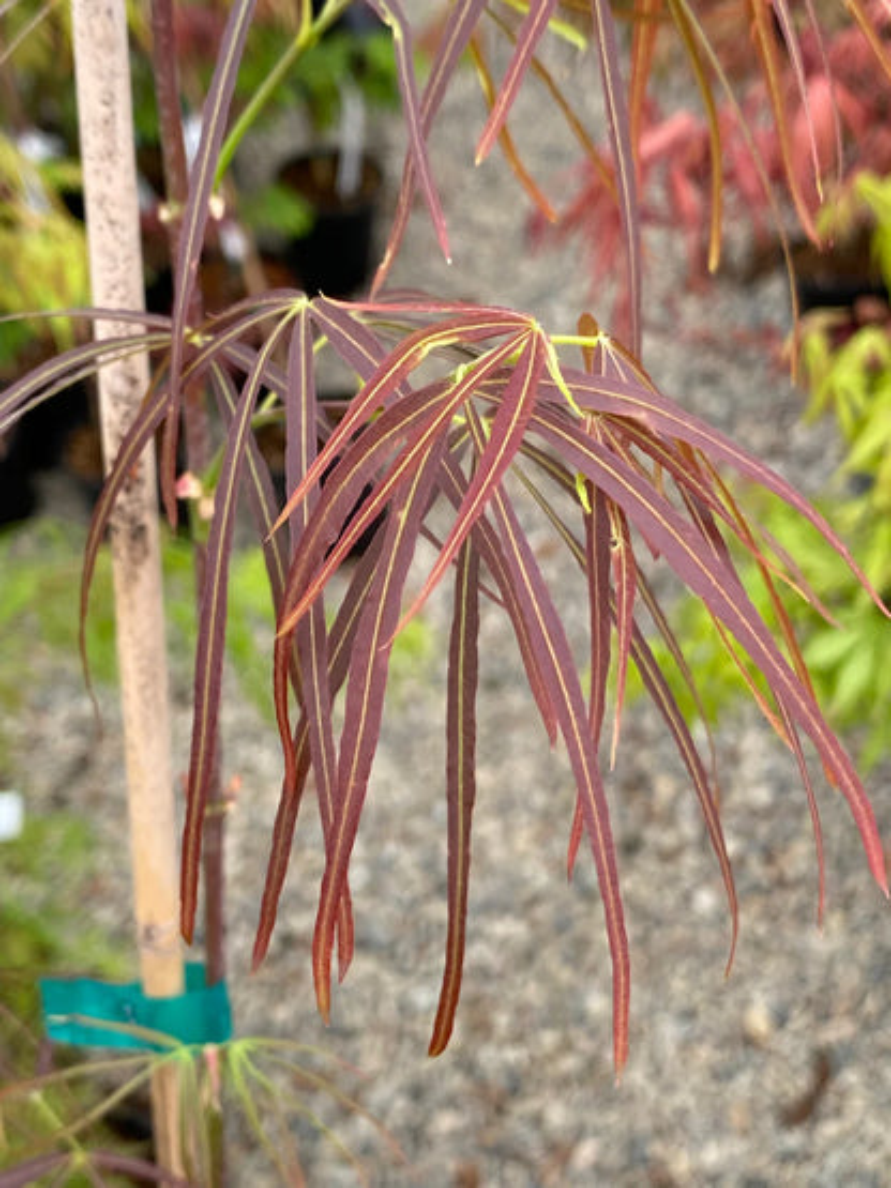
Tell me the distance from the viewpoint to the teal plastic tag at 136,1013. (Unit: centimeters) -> That's 49.3 centimeters.
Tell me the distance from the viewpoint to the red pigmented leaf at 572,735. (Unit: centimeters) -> That's 33.9 centimeters.
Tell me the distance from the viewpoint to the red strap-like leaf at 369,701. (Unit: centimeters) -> That's 34.1 centimeters.
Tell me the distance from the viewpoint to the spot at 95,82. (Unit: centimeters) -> That's 42.2 centimeters.
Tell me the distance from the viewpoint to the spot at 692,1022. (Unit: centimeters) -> That's 72.9 centimeters.
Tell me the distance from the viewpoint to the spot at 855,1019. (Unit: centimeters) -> That's 72.4 centimeters.
